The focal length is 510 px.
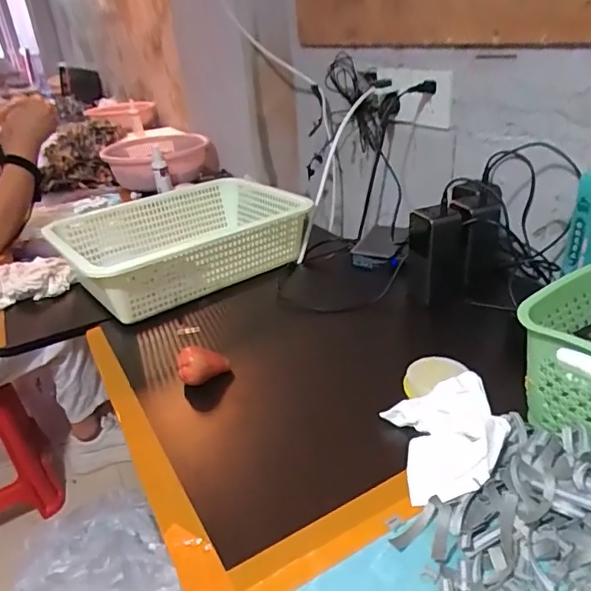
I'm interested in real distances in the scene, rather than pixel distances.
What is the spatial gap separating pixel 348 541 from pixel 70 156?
120.0cm

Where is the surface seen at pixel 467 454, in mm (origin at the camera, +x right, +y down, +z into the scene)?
(153, 142, 459)

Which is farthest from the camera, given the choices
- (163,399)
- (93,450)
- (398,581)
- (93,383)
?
(93,450)

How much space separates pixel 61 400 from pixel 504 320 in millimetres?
1116

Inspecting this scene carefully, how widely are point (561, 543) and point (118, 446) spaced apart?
1315mm

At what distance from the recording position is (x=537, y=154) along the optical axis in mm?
663

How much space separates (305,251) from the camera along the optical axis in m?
0.881

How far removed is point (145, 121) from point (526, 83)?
127.4cm

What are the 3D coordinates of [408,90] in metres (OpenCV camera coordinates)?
(0.166, -0.302, 0.756)

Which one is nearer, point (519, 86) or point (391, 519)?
point (391, 519)

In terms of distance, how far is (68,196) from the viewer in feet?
3.944

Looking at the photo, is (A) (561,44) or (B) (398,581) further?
(A) (561,44)

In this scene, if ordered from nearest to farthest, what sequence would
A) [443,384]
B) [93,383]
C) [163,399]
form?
[443,384] → [163,399] → [93,383]

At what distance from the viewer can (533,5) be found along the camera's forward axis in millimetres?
579

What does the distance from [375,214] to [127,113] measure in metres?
0.964

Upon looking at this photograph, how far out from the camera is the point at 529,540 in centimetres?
38.9

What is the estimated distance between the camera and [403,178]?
91.6 centimetres

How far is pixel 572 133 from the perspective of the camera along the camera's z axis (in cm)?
60.9

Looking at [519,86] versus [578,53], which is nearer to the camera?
[578,53]

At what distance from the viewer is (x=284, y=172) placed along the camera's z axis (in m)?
1.220

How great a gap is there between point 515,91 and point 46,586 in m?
1.190

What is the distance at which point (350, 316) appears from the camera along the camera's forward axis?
73.2 centimetres

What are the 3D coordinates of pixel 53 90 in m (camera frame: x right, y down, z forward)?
(-1.003, -0.850, 2.131)
